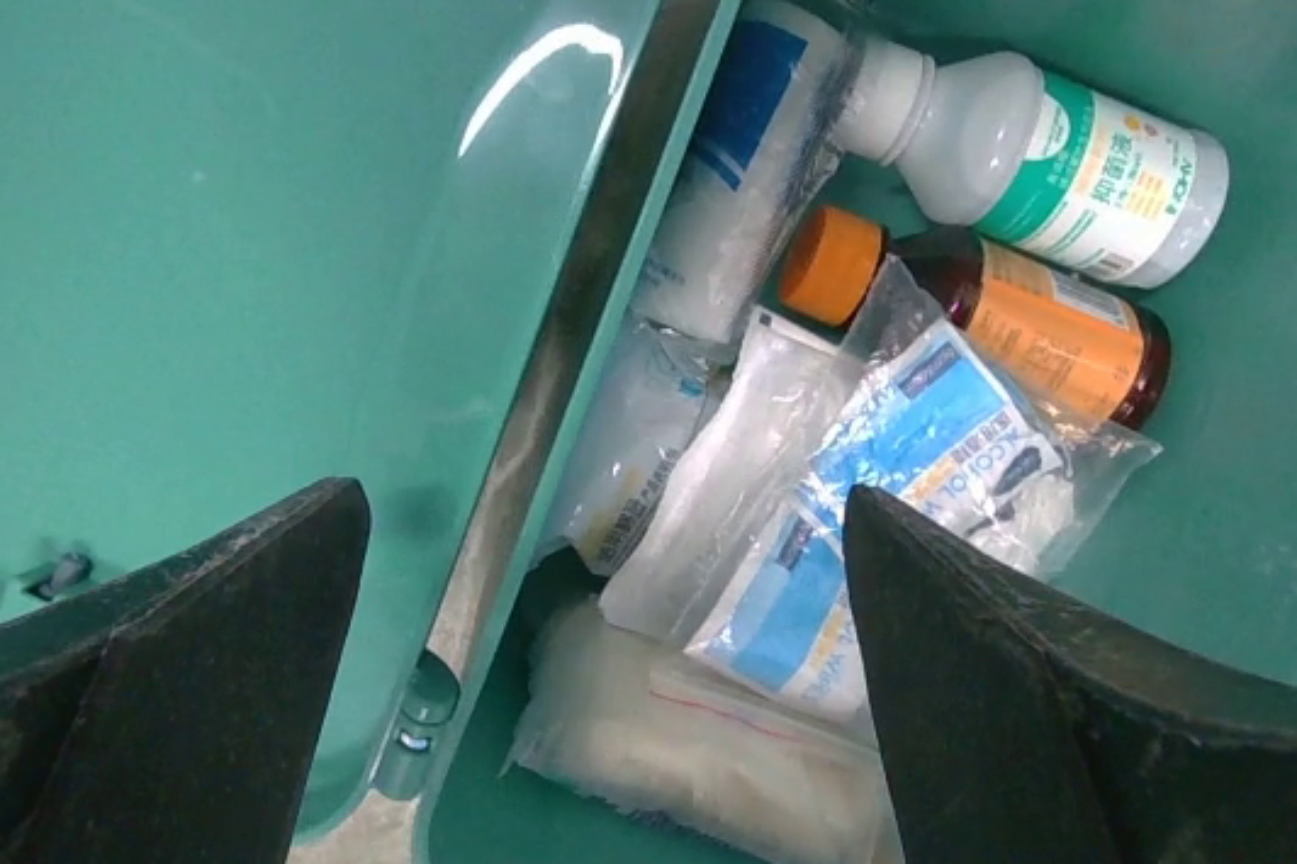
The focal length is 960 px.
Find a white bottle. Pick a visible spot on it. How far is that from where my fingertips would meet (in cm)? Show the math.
Where the fingertips would meet: pixel (647, 506), depth ≈ 14.9 cm
White bottle: pixel (1110, 191), depth ≈ 23.4 cm
Forward = object depth - fingertip depth = 23.4 - 14.9 = 8.5 cm
Right of the fingertips ≈ 11.5 cm
Down from the fingertips ≈ -6.7 cm
Distance = √(forward² + right² + down²) = √(8.5² + 11.5² + (-6.7)²) = 15.8 cm
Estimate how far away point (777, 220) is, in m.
0.24
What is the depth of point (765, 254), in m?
0.24
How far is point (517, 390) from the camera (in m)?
0.15
